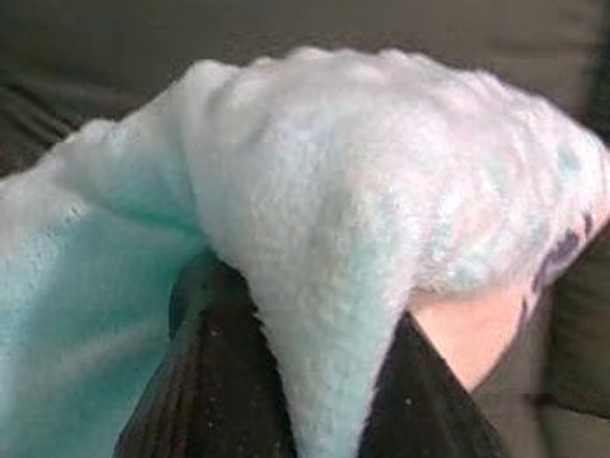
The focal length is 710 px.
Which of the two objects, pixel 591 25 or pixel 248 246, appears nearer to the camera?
pixel 248 246

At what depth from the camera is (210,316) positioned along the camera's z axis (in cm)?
6.9

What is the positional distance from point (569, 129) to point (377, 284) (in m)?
0.116

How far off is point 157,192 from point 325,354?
0.054 meters

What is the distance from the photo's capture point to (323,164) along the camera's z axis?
0.237 feet

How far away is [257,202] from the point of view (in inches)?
2.85

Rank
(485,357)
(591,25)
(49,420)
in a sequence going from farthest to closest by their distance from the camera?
(591,25)
(485,357)
(49,420)

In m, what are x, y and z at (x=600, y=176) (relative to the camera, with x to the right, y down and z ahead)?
(0.068, -0.012, 0.173)

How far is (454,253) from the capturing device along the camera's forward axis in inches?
3.44

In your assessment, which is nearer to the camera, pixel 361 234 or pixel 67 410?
pixel 361 234

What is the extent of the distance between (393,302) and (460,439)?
0.013 meters

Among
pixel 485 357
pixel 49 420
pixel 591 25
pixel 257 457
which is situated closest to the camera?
pixel 257 457

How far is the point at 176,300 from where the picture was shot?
81 millimetres

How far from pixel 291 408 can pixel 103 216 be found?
0.208 feet

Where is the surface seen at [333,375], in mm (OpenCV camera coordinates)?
(2, 13, 65)

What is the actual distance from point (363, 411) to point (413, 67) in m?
0.079

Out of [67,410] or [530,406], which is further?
[530,406]

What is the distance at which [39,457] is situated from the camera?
0.096m

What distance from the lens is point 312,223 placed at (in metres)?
0.069

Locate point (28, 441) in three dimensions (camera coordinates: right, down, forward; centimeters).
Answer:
(-4.0, 3.1, 9.8)

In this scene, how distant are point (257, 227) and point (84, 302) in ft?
0.167

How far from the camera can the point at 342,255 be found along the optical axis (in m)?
0.067

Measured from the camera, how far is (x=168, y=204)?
0.357 ft
